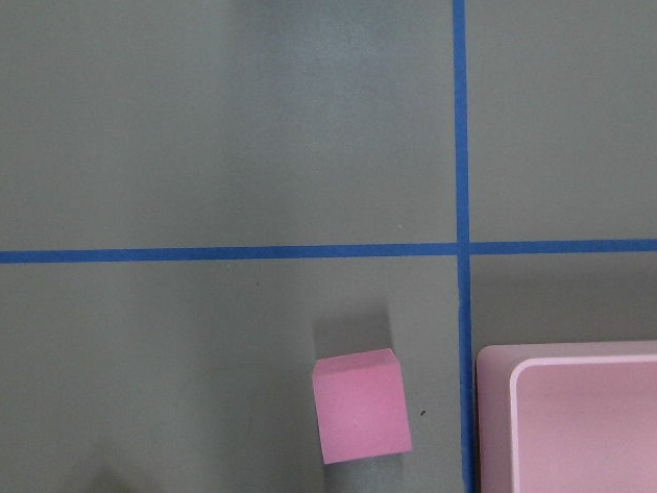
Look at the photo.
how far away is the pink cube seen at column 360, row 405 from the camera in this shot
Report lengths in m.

Approximately 0.317 metres

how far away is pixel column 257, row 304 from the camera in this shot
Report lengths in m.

Approximately 0.386 metres

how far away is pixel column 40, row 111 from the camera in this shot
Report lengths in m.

Approximately 0.396 metres

